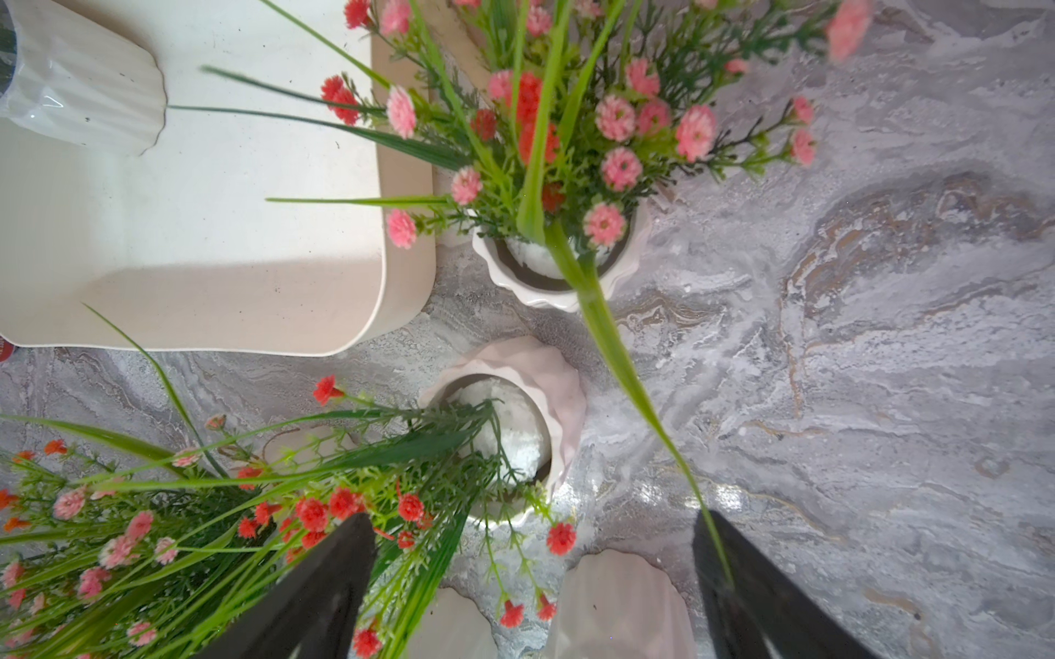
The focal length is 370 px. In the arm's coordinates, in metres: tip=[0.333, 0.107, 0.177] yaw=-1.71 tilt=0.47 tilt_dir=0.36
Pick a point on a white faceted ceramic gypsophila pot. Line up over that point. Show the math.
White faceted ceramic gypsophila pot: pixel (522, 266)
Going straight down, the gripper lands at: (581, 402)
Gap right in the image ≈ -0.030 m
Gap up in the image ≈ 0.072 m
Image right, in the arm's axes = (cos(yaw), sin(yaw)) = (cos(-1.71), sin(-1.71)) = (-0.139, -0.990)
Image up, in the arm's axes = (-sin(yaw), cos(yaw)) = (0.990, -0.139)
Move = gap right × image right + gap up × image up = -0.030 × (-0.139, -0.990) + 0.072 × (0.990, -0.139) = (0.075, 0.020) m
Goal = tip + move = (0.333, 0.107) + (0.075, 0.020) = (0.408, 0.127) m
Length of the move = √(0.075² + 0.020²) = 0.078 m
Already lined up (within 0.02 m)? 0.078 ≥ 0.02, so no
